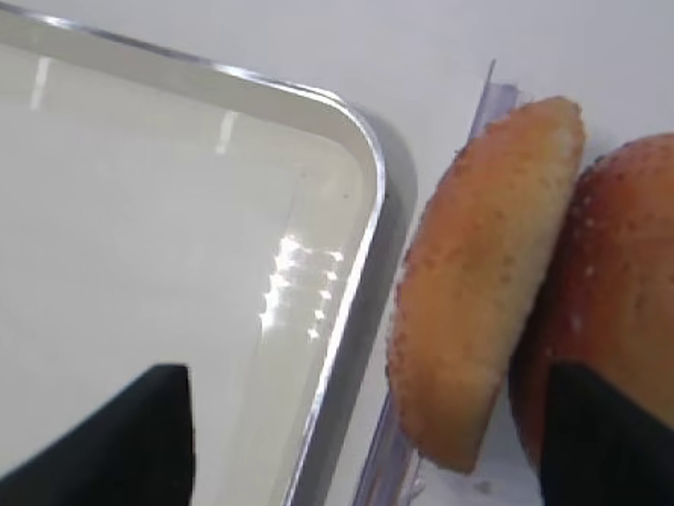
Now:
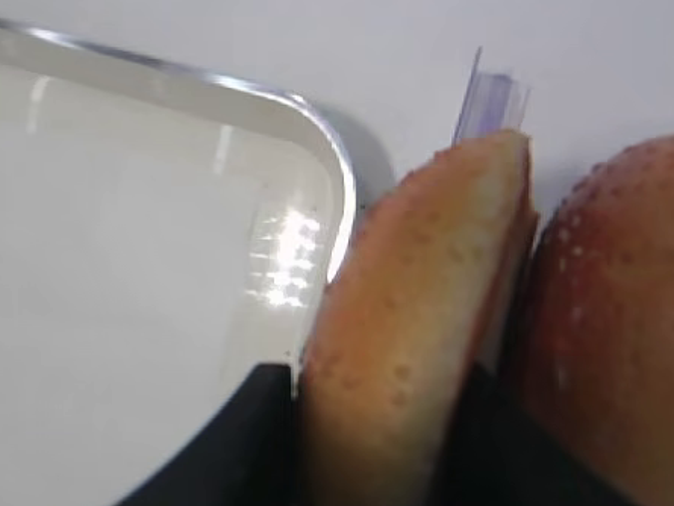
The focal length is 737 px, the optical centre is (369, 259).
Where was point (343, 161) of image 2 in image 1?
[376, 153]
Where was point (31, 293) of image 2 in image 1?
[85, 269]
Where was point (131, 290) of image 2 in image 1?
[177, 267]
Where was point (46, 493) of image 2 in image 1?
hidden
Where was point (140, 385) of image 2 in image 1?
[183, 353]
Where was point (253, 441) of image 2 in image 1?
on the gripper
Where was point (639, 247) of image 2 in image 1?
[641, 218]
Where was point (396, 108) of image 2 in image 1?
[418, 111]
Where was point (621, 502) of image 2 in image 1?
on the gripper
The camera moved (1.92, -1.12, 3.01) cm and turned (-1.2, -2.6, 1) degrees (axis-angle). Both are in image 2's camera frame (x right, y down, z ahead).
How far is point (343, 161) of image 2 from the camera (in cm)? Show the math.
Match in image 1: (376, 153)
Lens distortion: small
With the camera's turn undone = (376, 153) rotated by (1.2, 2.6, -1) degrees = (408, 137)
Parallax in x = 408 - 343 = 65 px
Pixels from centre = 408 - 369 = 39 px
Depth = (focal length · move right - pixels from centre · move ahead) / parallax = (737 · 1.92 - 39 · 3.01) / 65 = (1415.04 - 117.39) / 65 = 1297.65 / 65 = 20.0 cm
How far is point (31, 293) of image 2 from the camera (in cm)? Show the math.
Match in image 1: (85, 269)
Lens distortion: small
With the camera's turn undone = (85, 269) rotated by (1.2, 2.6, -1) degrees = (123, 258)
Parallax in x = 123 - 31 = 92 px
Pixels from centre = 123 - 369 = -246 px
Depth = (focal length · move right - pixels from centre · move ahead) / parallax = (737 · 1.92 - (-246) · 3.01) / 92 = (1415.04 - (-740.46)) / 92 = 2155.5 / 92 = 23.4 cm
